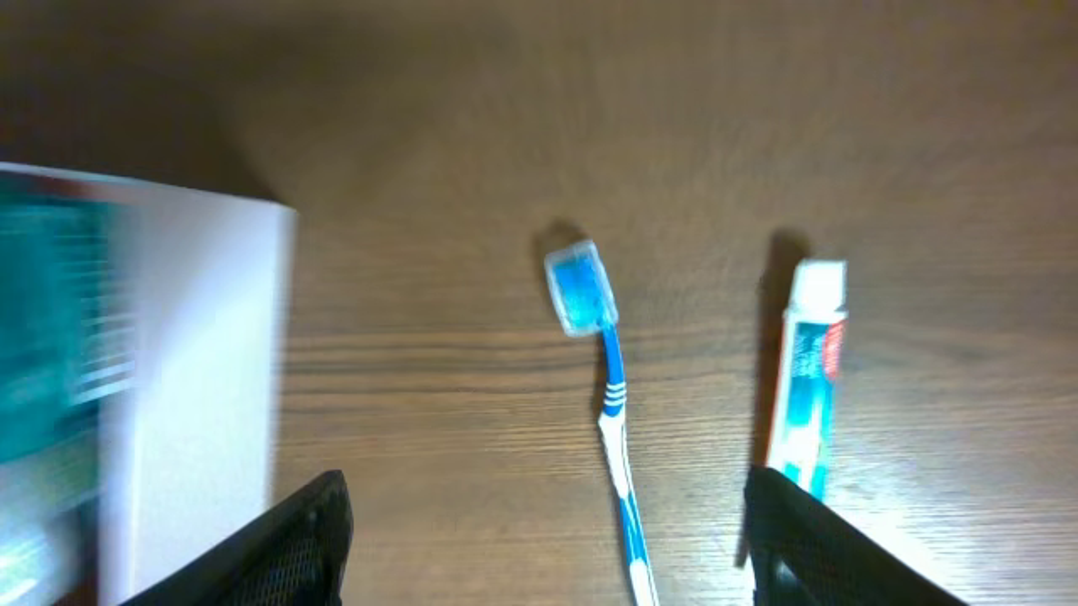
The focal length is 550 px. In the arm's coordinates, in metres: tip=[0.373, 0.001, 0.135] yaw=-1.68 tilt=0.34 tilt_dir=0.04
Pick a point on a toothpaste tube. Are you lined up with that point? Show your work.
Toothpaste tube: pixel (799, 445)
Where the gripper would land: (553, 348)
Gap right in the picture ~ 0.100 m
Gap up in the picture ~ -0.035 m
Picture right, in the arm's axes = (cos(yaw), sin(yaw)) = (cos(-1.68), sin(-1.68)) = (-0.109, -0.994)
Picture up, in the arm's axes = (-sin(yaw), cos(yaw)) = (0.994, -0.109)
Move = gap right * picture right + gap up * picture up = 0.100 * (-0.109, -0.994) + (-0.035) * (0.994, -0.109) = (-0.046, -0.096) m
Goal = tip + move = (0.373, 0.001) + (-0.046, -0.096) = (0.327, -0.095) m
Length of the move = sqrt((-0.046)**2 + (-0.096)**2) = 0.106 m
Lined up (within 0.02 m)? 0.106 >= 0.02, so no
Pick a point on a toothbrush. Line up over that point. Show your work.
Toothbrush: pixel (581, 293)
Where the gripper would land: (553, 348)
Gap right in the picture ~ 0.012 m
Gap up in the picture ~ 0.025 m
Picture right, in the arm's axes = (cos(yaw), sin(yaw)) = (cos(-1.68), sin(-1.68)) = (-0.109, -0.994)
Picture up, in the arm's axes = (-sin(yaw), cos(yaw)) = (0.994, -0.109)
Move = gap right * picture right + gap up * picture up = 0.012 * (-0.109, -0.994) + 0.025 * (0.994, -0.109) = (0.024, -0.015) m
Goal = tip + move = (0.373, 0.001) + (0.024, -0.015) = (0.397, -0.014) m
Length of the move = sqrt(0.024**2 + (-0.015)**2) = 0.028 m
Lined up before moving (within 0.02 m)? 0.028 >= 0.02, so no
